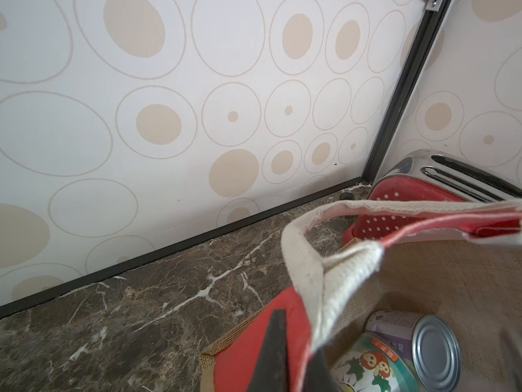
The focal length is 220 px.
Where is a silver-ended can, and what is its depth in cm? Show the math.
Location: (419, 334)
Edge pixels: (403, 361), (443, 321)
Size in pixels = √((443 - 403)² + (361 - 321)²) = 57 px
True size ≈ 6.7 cm
Depth = focal length × true size / size in pixels = 220 × 6.7 / 57 = 25.9 cm
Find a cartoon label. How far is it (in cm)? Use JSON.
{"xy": [366, 372], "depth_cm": 24.2}
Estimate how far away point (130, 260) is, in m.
0.412
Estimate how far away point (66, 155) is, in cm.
28.5
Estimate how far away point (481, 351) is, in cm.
24.8
